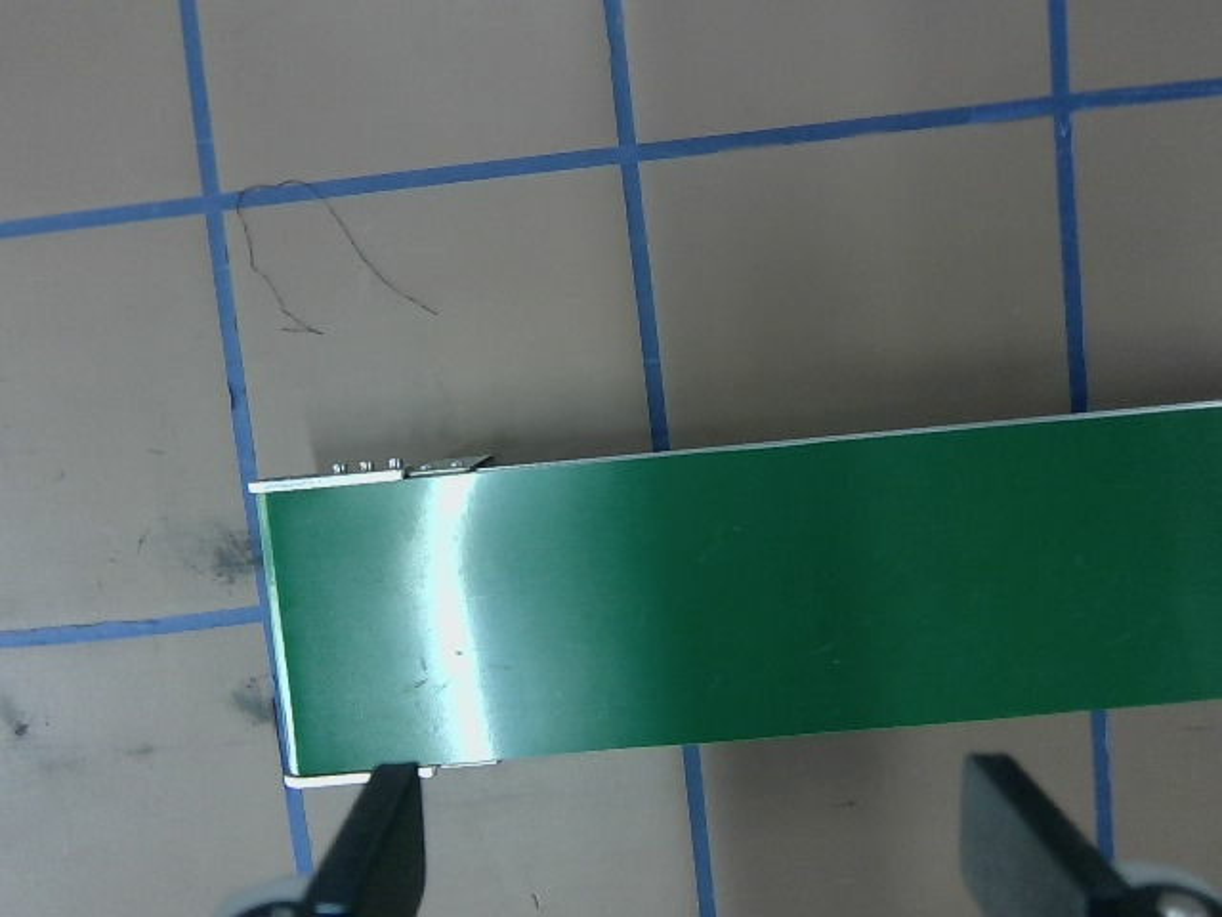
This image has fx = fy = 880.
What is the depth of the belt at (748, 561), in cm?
45.2
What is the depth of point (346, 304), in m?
0.510
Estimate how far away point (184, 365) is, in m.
0.514
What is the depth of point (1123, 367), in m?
0.503
